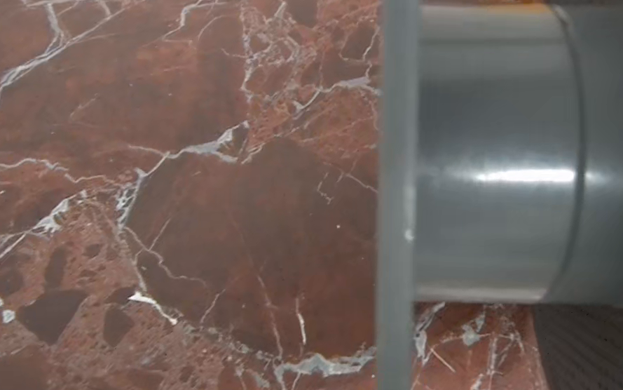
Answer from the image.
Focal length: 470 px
Compute the depth of the spot at (227,65) in camera coordinates.
approx. 28.5 cm
What's the camera's distance to the spot at (334,95)?
approx. 26.7 cm
Give an estimate of the distance between the spot at (157,147) and the spot at (334,95).
approx. 10.0 cm
Between the spot at (209,130) and the spot at (193,269), how far is it?
approx. 7.2 cm
In the actual world, the spot at (33,123) is how far from the spot at (225,337)?
approx. 16.2 cm
What's the depth to the spot at (225,337)?
approx. 23.6 cm
